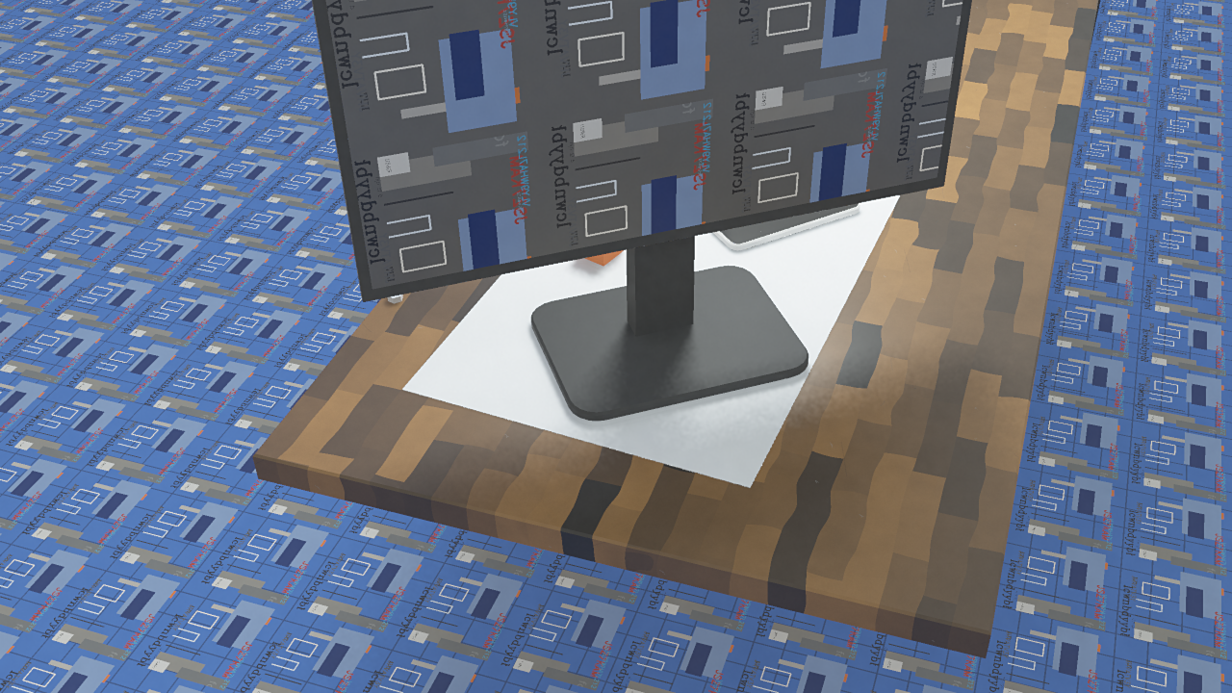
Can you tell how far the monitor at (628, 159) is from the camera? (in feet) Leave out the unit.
4
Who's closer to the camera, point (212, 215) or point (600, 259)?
point (600, 259)
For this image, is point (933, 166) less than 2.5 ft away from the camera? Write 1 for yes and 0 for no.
0
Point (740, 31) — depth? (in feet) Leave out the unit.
3
